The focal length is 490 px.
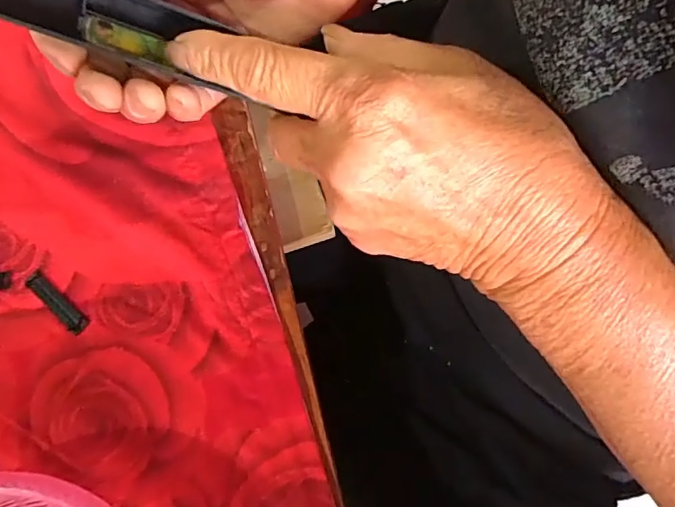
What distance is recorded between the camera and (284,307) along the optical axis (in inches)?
10.95

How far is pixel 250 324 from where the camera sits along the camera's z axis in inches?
10.74

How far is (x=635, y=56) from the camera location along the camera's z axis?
0.159 m

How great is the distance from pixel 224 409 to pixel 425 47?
202mm

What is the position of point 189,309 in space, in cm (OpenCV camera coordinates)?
(-8.4, 3.2, 27.9)

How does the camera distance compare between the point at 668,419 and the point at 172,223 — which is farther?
the point at 172,223

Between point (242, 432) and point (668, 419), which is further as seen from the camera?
point (242, 432)

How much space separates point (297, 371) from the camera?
0.267 m

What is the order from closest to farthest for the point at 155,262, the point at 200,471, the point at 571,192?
the point at 571,192
the point at 200,471
the point at 155,262

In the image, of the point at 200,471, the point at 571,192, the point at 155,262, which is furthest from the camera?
the point at 155,262

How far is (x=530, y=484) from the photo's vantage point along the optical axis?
0.993 feet

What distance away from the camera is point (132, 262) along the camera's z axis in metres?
0.286

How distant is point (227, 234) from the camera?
0.930 ft

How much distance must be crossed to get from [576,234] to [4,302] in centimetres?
29.8

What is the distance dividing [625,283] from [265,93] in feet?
0.442

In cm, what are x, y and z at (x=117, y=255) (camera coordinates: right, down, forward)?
(-12.8, 0.1, 28.7)

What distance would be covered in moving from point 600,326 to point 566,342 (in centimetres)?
1.3

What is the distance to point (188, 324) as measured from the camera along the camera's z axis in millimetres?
277

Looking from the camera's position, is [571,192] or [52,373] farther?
[52,373]

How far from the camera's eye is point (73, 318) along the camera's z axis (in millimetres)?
280

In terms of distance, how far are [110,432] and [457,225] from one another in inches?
8.48

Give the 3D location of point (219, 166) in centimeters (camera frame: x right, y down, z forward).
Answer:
(-7.0, -5.2, 29.4)

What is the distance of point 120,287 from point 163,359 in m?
0.050
